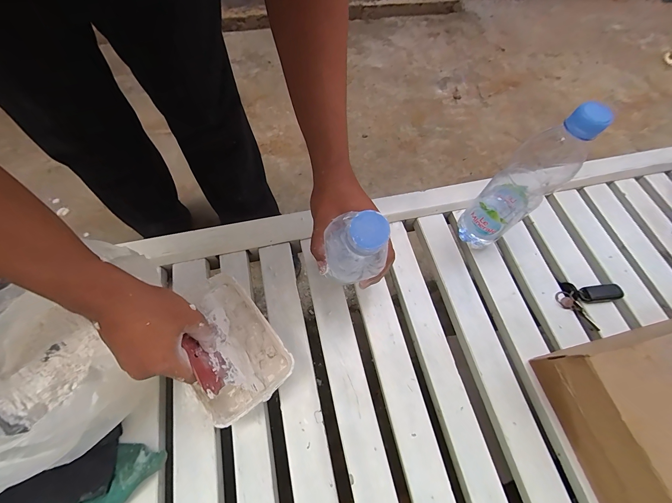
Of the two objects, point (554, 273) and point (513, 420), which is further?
point (554, 273)

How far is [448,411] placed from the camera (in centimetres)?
38.0

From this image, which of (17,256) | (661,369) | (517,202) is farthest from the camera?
(517,202)

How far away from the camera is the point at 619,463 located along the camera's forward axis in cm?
30.0

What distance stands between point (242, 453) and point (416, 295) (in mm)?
310

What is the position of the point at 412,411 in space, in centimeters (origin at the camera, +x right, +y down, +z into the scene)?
(10.0, 20.8, 37.6)

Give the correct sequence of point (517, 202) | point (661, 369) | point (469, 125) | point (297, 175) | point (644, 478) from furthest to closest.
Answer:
point (469, 125), point (297, 175), point (517, 202), point (661, 369), point (644, 478)

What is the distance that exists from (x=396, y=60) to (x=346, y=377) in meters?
1.412

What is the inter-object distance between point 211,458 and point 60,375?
0.218 m

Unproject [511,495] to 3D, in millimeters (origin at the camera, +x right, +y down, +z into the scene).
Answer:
(212, 296, 350)

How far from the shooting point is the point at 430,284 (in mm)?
469

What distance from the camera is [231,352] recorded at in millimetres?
360

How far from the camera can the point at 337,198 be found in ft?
1.017

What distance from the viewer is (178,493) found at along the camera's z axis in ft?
1.083

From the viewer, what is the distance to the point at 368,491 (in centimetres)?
34.0

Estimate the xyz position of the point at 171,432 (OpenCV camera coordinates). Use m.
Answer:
(-0.202, 0.224, 0.356)

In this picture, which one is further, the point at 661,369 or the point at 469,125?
the point at 469,125

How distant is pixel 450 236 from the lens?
0.492 metres

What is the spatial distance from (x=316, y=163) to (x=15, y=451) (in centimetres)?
38.4

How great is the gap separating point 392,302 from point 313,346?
0.134m

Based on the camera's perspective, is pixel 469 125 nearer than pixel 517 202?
No

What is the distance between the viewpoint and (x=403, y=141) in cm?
111.3

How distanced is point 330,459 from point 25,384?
1.240 ft
